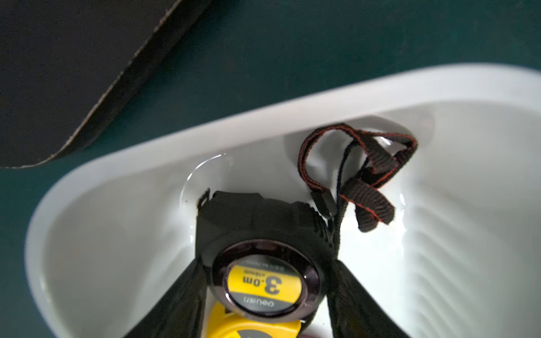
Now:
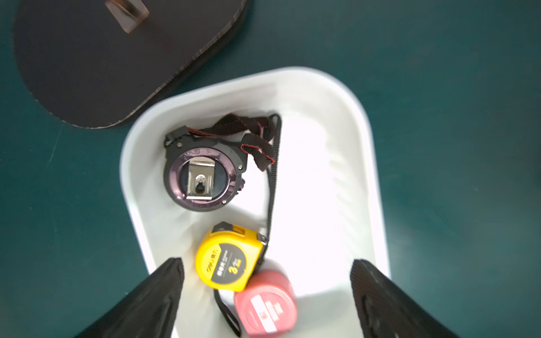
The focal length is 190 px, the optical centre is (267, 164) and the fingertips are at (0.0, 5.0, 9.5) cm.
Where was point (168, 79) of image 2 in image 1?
[116, 77]
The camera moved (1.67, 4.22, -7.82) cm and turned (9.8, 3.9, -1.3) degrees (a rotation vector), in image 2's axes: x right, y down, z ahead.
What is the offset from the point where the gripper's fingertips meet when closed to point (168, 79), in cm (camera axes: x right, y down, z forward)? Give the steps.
In image 1: (116, 77)
Lens distortion: small
With the camera's turn undone = (116, 77) rotated by (-9.8, -3.9, 1.3) degrees = (106, 107)
Disparity in x = 106 - 168 = -62 px
Pixels from centre = 106 - 267 = -161 px
Depth = (focal length * move right - pixels from centre * move ahead) / disparity = (190 * 1.67 - (-161) * (-7.82)) / (-62) = (317.3 - 1259.02) / (-62) = -941.72 / (-62) = 15.2 cm
Right of the camera: about -8.0 cm
Down from the camera: about -6.4 cm
Offset = (right, down, depth) - fingertips = (-8.0, -6.4, 15.2) - (0.0, 5.0, 9.5) = (-8.0, -11.4, 5.7) cm
Between the fingers? no
